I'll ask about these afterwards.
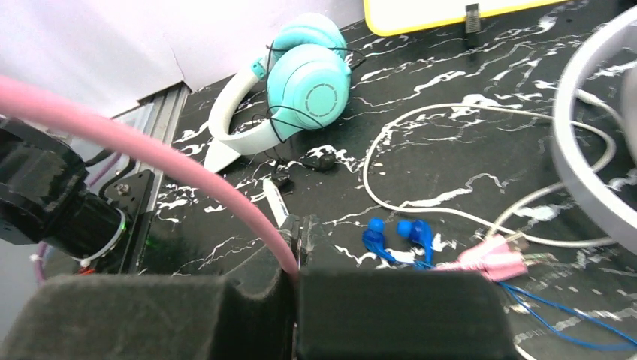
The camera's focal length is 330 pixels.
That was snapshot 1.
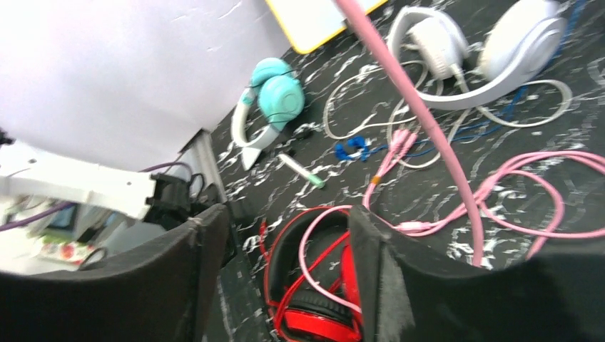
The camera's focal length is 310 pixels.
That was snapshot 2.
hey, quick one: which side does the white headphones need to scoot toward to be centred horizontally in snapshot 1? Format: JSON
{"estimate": "left"}
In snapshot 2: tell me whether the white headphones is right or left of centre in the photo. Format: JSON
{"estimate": "right"}
